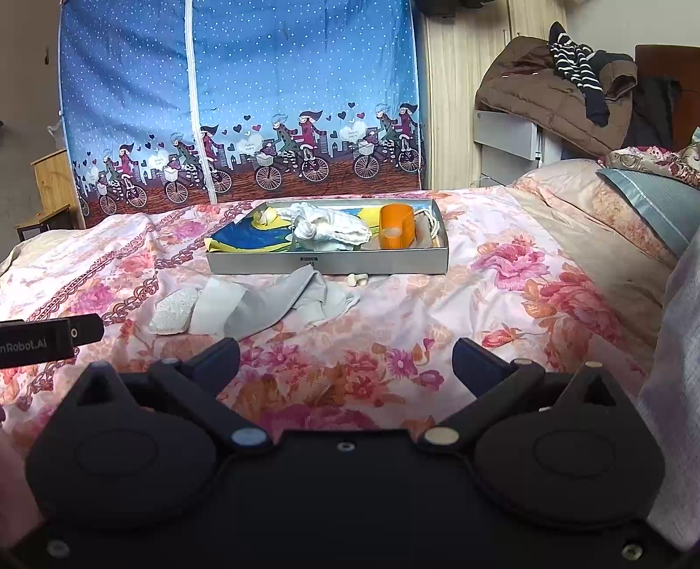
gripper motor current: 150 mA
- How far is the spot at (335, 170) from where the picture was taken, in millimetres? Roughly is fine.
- 1201 mm.
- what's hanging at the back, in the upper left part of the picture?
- it's a blue curtain printed with people riding bicycles.
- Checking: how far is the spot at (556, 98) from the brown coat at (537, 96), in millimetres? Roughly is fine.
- 60 mm.
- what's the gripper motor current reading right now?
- the gripper motor current is 150 mA.
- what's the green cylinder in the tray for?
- the cylinder in the tray is actually orange, not green, and i can't tell what it's for.
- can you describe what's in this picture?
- a black gripper is in front of a bed with a floral sheet, where a shallow grey box holds assorted items and a crumpled pale cloth lies in front of it, with a blue patterned curtain and piled clothes behind.
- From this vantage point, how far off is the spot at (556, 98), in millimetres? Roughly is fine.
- 723 mm.
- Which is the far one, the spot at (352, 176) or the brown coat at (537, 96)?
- The spot at (352, 176).
